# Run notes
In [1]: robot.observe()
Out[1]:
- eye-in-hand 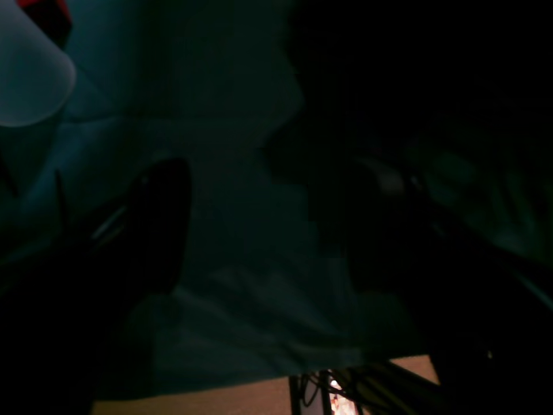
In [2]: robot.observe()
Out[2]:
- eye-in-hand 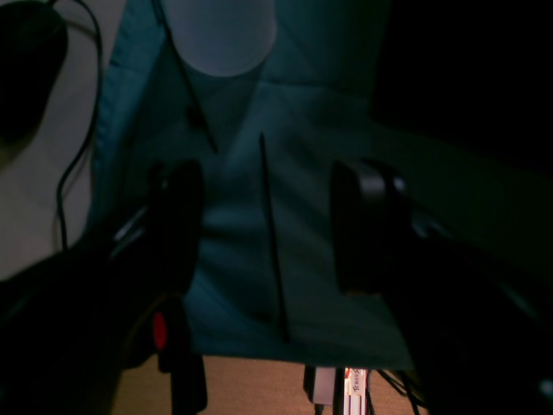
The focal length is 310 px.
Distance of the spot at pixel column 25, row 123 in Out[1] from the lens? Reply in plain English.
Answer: The spot at pixel column 25, row 123 in Out[1] is at a depth of 0.252 metres.
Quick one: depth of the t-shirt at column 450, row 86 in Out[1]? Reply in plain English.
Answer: The distance between the lens and the t-shirt at column 450, row 86 in Out[1] is 0.270 metres.
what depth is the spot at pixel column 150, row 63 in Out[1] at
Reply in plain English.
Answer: Measured from the camera, the spot at pixel column 150, row 63 in Out[1] is 0.276 metres away.
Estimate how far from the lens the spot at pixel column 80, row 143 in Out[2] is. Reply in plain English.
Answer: The z-distance from the camera to the spot at pixel column 80, row 143 in Out[2] is 0.243 metres.
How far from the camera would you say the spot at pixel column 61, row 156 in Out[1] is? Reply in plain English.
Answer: The z-distance from the camera to the spot at pixel column 61, row 156 in Out[1] is 0.248 metres.
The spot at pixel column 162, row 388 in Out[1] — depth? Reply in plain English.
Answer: Measured from the camera, the spot at pixel column 162, row 388 in Out[1] is 0.203 metres away.
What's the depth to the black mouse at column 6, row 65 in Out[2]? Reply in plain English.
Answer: The black mouse at column 6, row 65 in Out[2] appears at a camera distance of 0.226 metres.
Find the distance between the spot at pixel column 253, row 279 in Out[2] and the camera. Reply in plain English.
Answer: The spot at pixel column 253, row 279 in Out[2] is at a depth of 0.225 metres.
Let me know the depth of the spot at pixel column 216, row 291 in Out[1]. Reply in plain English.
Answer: The estimated depth of the spot at pixel column 216, row 291 in Out[1] from the camera is 0.221 metres.
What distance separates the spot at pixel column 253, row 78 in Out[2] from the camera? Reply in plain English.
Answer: Measured from the camera, the spot at pixel column 253, row 78 in Out[2] is 0.248 metres away.
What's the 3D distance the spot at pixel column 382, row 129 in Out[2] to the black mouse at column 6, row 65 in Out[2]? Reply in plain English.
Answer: The real-world distance between the spot at pixel column 382, row 129 in Out[2] and the black mouse at column 6, row 65 in Out[2] is approximately 0.281 metres.
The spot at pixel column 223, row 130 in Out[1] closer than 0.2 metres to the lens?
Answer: no
